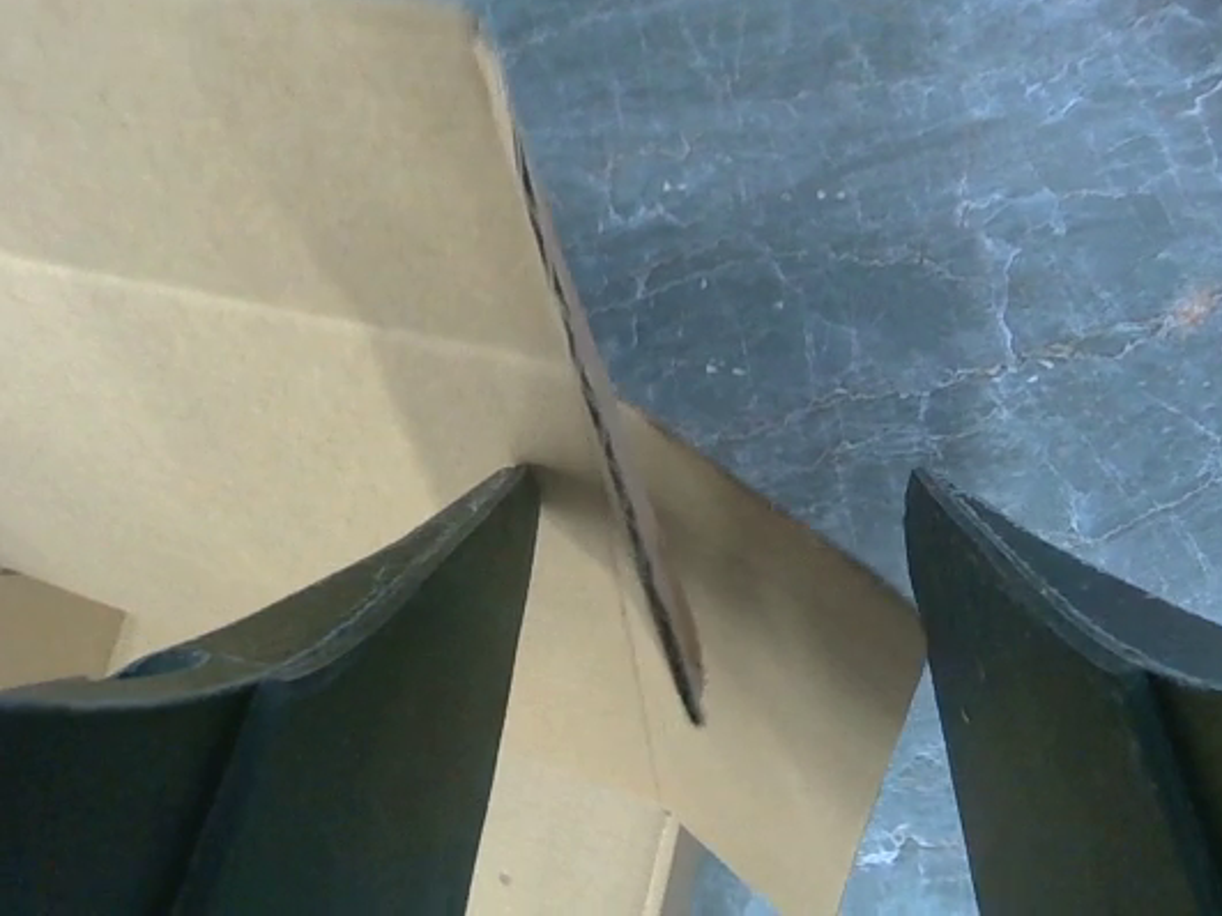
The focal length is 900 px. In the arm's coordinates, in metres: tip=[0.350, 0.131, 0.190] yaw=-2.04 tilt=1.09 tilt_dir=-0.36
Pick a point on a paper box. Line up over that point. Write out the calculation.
Paper box: at (284, 323)
Spot straight below the gripper: (828, 525)
Error right in the picture ≈ -0.066 m
Error up in the picture ≈ 0.027 m
Picture right, in the arm's axes = (cos(yaw), sin(yaw)) = (cos(-2.04), sin(-2.04)) = (-0.452, -0.892)
Picture up, in the arm's axes = (-sin(yaw), cos(yaw)) = (0.892, -0.452)
Move = error right × picture right + error up × picture up = -0.066 × (-0.452, -0.892) + 0.027 × (0.892, -0.452) = (0.054, 0.047) m
Target = tip + move = (0.350, 0.131) + (0.054, 0.047) = (0.404, 0.178) m
Distance to move = √(0.054² + 0.047²) = 0.072 m
Lined up before the move (within 0.02 m)? 0.072 ≥ 0.02, so no
